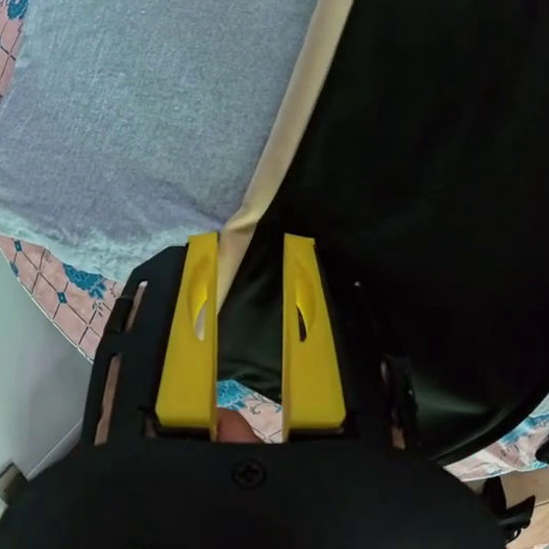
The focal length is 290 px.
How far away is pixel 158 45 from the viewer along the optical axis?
0.413 feet

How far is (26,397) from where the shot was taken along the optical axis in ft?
2.102

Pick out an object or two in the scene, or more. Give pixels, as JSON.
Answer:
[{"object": "black cloth pants", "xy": [495, 77]}, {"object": "pale blue sheet", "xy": [181, 19]}]

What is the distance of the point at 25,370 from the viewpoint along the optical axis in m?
0.634

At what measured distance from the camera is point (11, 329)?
57.0cm

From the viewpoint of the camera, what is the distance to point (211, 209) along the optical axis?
0.513 feet
